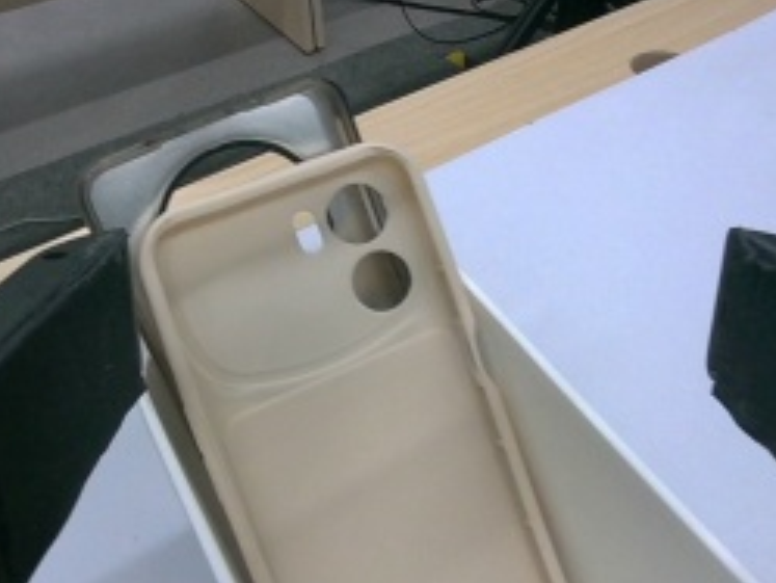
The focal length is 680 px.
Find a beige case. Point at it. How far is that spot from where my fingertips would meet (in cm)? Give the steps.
Where the fingertips would meet: pixel (427, 257), depth ≈ 11.4 cm
Beige case: pixel (310, 300), depth ≈ 19.3 cm
Forward = object depth − fingertip depth = 19.3 − 11.4 = 7.9 cm
Right of the fingertips ≈ -2.7 cm
Down from the fingertips ≈ 1.8 cm
Straight-line distance = √(forward² + right² + down²) = √(7.9² + (-2.7)² + 1.8²) = 8.5 cm
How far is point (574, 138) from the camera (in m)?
0.41
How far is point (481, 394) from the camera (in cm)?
20.0
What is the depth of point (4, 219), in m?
1.41
